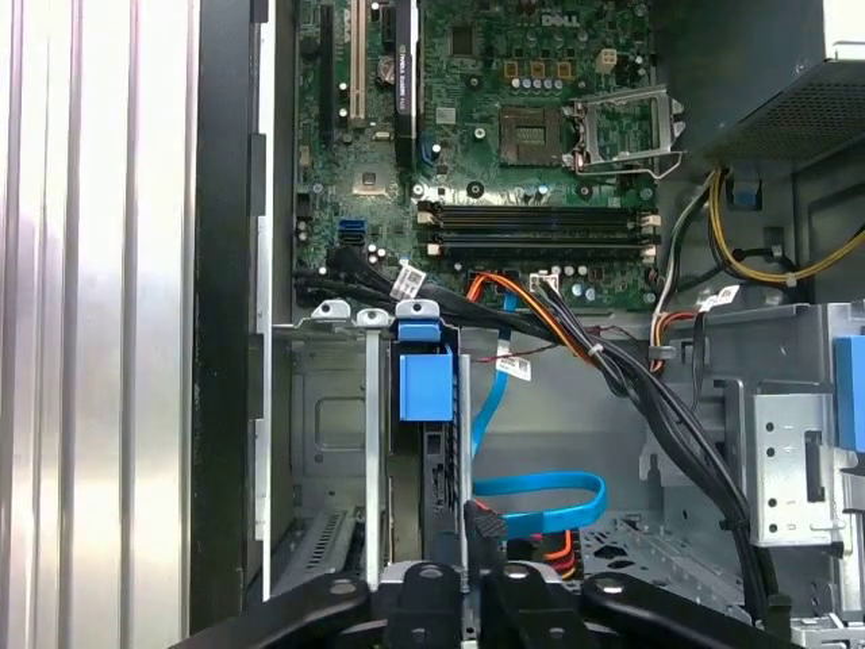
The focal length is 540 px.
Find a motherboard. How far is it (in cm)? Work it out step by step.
Location: (457, 125)
Edges: (298, 154), (634, 154)
Span in the image = 634 - 298 = 336 px
Real span ≈ 22.0 cm
Depth = focal length · real span / span in the image = 540 · 22.0 / 336 = 35.4 cm
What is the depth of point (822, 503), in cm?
21.4
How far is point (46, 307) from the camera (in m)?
0.36
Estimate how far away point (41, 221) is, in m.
0.36
